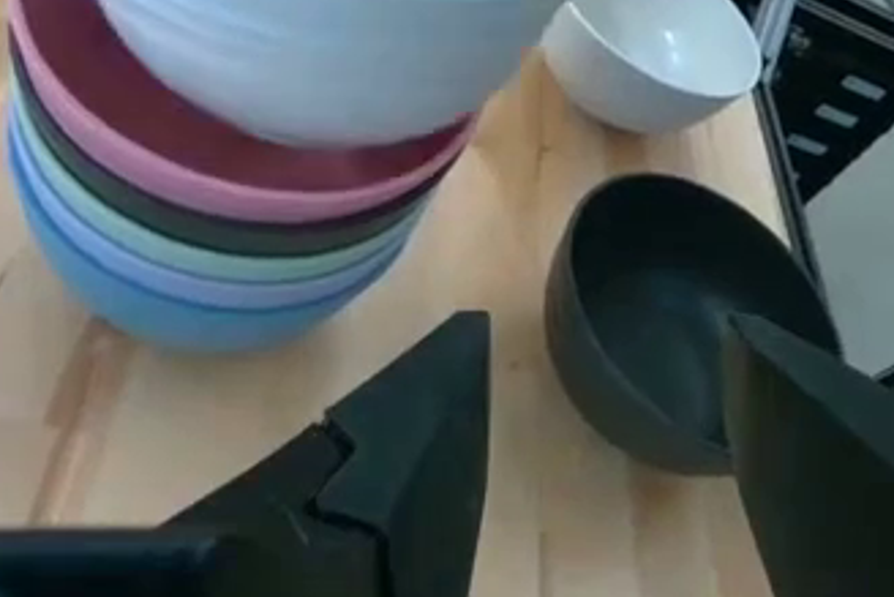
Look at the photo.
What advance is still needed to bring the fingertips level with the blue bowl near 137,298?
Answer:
approx. 15.4 centimeters
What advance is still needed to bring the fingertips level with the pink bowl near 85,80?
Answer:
approx. 14.6 centimeters
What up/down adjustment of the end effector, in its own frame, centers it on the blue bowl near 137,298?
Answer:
down 7.0 centimeters
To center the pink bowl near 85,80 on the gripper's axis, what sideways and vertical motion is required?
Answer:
left 13.5 centimeters / up 0.2 centimeters
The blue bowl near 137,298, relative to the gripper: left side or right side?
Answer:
left
